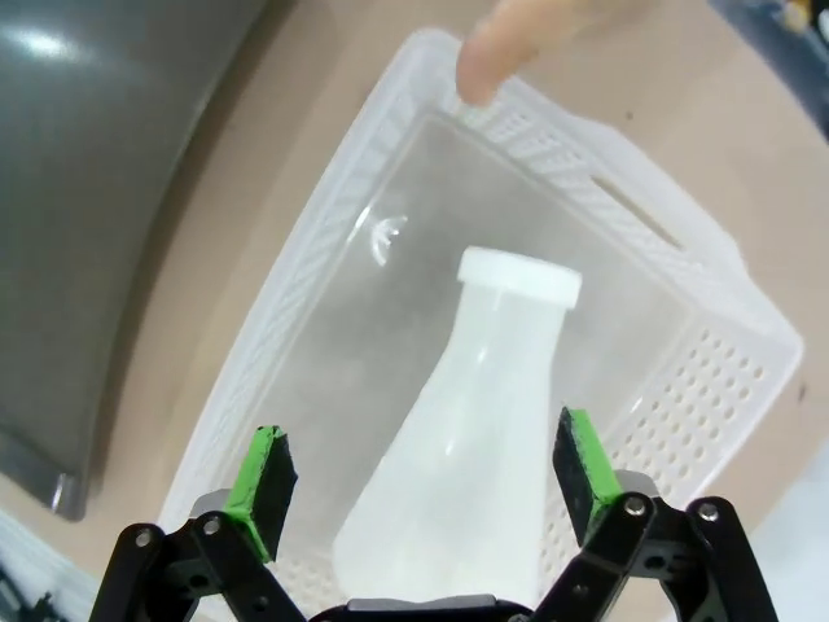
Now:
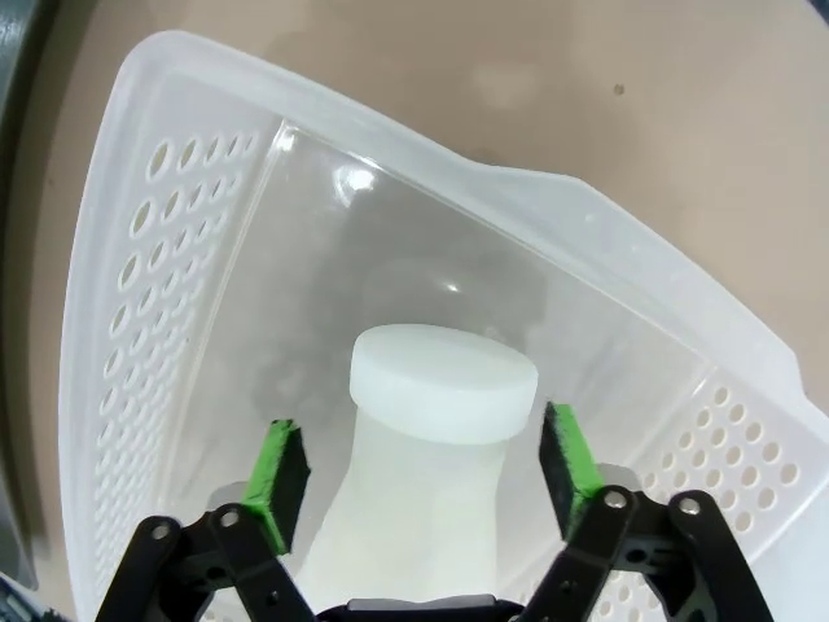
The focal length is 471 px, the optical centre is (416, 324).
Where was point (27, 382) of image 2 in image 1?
[152, 295]
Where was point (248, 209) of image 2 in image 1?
[392, 167]
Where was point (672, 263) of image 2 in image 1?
[656, 179]
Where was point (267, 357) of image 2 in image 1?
[385, 276]
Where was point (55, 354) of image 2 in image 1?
[193, 268]
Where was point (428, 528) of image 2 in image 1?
[510, 376]
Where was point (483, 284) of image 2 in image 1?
[540, 235]
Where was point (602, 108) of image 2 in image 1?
[617, 128]
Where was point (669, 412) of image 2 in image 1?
[666, 353]
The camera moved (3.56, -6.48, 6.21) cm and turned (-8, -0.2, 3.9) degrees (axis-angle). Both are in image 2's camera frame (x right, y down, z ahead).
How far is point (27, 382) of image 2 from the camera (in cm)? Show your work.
Same point in image 1: (152, 295)
Lens distortion: too large to triangulate
Estimated depth: about 16.3 cm
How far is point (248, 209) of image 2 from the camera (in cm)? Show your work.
Same point in image 1: (392, 167)
Lens distortion: too large to triangulate
Estimated depth: about 13.5 cm
